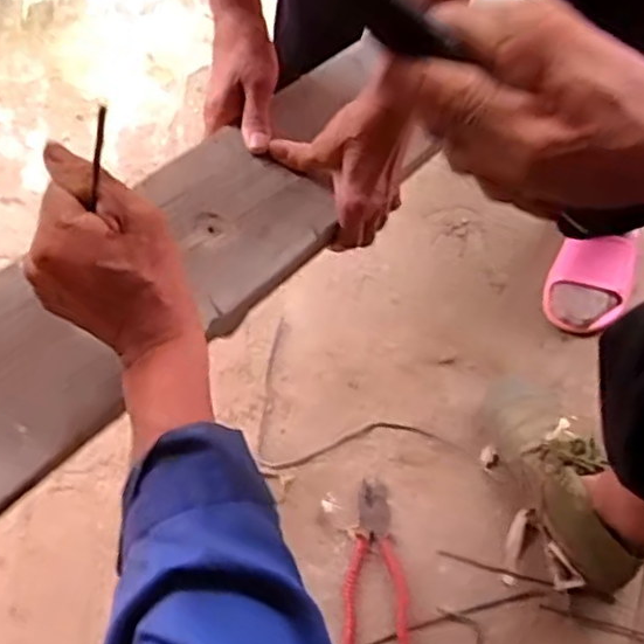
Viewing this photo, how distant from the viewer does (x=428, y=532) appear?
84.8cm

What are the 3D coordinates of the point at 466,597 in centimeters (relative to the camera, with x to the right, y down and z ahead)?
(15.9, 30.3, 81.5)

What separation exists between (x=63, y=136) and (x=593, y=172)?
1.014m

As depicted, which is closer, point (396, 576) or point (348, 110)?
point (348, 110)

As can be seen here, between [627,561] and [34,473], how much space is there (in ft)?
1.896

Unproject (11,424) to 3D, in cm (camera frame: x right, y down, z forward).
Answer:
(-18.3, 6.0, 41.8)

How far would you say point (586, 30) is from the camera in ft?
0.879

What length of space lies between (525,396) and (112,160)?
0.697 meters

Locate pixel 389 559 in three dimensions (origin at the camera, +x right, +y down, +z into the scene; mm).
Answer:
(76, 268, 834)

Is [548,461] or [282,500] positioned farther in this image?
[282,500]

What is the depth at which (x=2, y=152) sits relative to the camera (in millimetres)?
1105

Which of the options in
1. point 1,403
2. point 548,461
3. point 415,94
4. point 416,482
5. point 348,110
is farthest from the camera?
point 416,482

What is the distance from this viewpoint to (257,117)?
0.573m

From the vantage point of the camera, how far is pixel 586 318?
36.13 inches

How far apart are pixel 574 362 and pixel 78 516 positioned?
641mm

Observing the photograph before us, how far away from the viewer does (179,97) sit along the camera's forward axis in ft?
3.722

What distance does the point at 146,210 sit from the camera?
1.238 ft

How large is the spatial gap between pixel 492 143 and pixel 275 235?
0.288 m

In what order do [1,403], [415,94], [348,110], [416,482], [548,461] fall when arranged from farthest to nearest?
[416,482] → [548,461] → [348,110] → [1,403] → [415,94]

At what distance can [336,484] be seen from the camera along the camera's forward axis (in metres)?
0.882

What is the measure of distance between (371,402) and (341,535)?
0.167 m

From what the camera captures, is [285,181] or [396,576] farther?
[396,576]

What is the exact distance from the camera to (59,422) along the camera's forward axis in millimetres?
428
